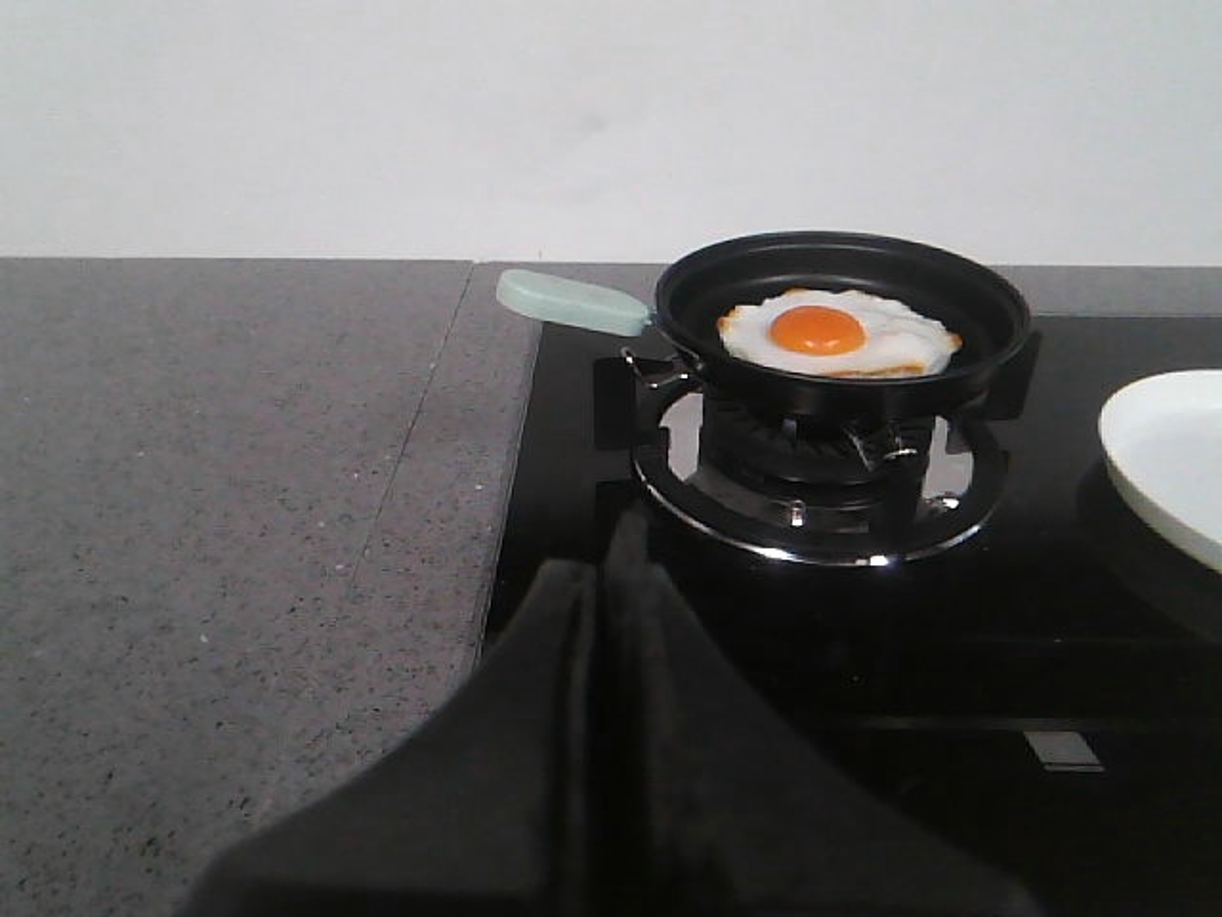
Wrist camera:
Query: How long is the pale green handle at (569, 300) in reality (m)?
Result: 0.064
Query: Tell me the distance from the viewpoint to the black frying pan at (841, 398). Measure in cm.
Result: 36.5
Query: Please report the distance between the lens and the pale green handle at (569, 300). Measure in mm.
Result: 368
